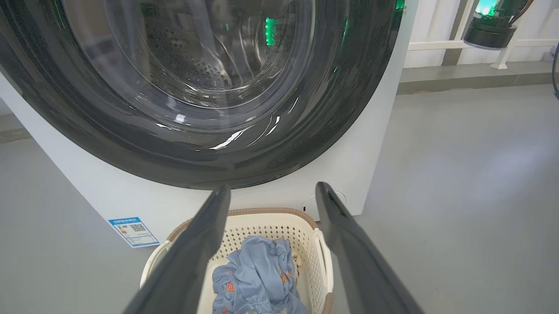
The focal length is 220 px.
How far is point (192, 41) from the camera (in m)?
0.299
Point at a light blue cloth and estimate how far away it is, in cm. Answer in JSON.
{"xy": [259, 267], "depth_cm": 34.3}
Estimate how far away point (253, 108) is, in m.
0.350
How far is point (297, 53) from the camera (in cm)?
30.3
